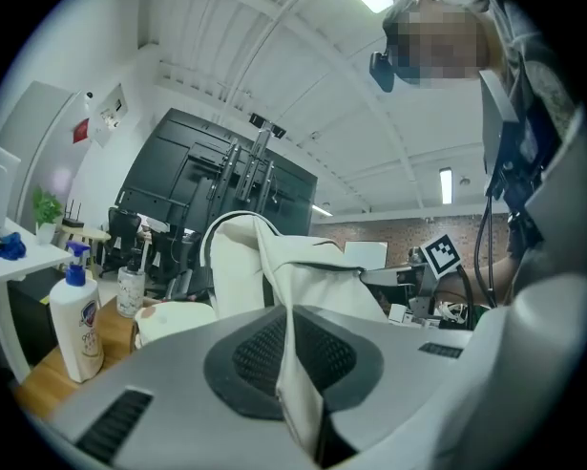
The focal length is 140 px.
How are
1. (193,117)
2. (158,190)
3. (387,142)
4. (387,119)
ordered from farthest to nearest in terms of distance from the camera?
(387,142) → (387,119) → (193,117) → (158,190)

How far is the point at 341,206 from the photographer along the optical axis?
4.738 m

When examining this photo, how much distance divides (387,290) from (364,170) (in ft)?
10.215

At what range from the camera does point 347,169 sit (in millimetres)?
2817

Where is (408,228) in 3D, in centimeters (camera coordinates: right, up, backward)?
(311.4, 15.4, -331.4)

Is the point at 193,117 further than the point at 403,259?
No

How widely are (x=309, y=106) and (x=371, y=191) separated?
8.681ft

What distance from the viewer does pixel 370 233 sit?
4.076 metres

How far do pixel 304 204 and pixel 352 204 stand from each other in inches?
151.25

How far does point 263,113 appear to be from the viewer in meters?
1.788

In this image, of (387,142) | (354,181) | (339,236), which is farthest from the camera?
(339,236)

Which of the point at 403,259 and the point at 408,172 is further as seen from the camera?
the point at 403,259

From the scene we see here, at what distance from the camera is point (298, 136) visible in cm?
218.8

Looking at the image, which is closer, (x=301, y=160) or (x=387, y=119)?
(x=387, y=119)

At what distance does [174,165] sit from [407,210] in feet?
15.301

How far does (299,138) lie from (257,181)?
6.693ft

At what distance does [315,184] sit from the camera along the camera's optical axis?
116.6 centimetres

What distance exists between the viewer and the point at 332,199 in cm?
431.7

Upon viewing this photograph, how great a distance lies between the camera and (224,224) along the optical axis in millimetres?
173

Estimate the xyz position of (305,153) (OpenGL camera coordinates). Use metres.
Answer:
(0.251, 1.599, -2.590)

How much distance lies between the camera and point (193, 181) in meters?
0.646

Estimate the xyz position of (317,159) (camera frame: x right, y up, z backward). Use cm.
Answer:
(49.3, 154.4, -270.9)

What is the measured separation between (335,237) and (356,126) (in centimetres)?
367.7
